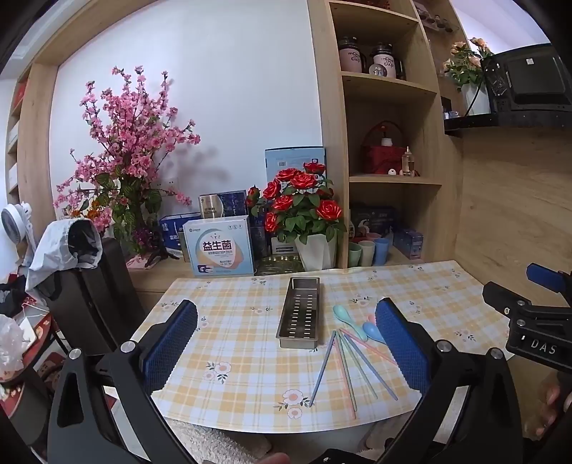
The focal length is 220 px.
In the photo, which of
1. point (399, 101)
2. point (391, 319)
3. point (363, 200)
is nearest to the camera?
point (391, 319)

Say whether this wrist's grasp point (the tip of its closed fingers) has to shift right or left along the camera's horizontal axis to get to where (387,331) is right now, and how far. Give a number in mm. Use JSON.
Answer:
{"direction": "right", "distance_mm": 52}

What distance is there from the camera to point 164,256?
3.585ft

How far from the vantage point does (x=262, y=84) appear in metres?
0.90

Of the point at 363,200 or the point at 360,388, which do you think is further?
the point at 363,200

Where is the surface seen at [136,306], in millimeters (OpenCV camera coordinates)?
(-663, 308, 784)

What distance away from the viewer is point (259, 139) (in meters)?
0.99

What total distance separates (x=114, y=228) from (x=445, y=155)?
162.6 cm

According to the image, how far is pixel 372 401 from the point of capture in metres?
0.30

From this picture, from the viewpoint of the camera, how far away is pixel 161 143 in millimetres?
734

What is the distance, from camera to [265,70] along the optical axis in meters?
0.87

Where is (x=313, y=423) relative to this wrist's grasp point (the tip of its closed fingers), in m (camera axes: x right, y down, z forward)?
(0.051, 0.293, 0.151)

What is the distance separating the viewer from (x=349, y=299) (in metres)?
0.64

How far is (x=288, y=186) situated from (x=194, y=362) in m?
0.58

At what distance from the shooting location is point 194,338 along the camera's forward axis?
507 millimetres

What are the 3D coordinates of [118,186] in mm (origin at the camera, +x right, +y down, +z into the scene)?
(-837, -255, 856)

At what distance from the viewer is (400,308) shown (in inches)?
22.13

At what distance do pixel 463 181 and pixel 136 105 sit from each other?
4.899 ft

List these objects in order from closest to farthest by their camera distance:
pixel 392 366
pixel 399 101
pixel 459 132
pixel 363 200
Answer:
pixel 392 366 < pixel 459 132 < pixel 399 101 < pixel 363 200

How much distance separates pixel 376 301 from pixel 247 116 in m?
0.98

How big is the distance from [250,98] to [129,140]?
602mm

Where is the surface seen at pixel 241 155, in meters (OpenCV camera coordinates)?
(-0.215, -0.404, 1.022)

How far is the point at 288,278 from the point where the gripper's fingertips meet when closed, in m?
0.68

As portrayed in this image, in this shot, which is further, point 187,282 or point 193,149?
point 193,149

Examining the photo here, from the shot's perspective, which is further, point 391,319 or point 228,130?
point 228,130

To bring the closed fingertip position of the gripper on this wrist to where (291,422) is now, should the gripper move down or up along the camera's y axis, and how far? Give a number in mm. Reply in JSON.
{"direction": "down", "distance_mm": 293}

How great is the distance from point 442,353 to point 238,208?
0.92m
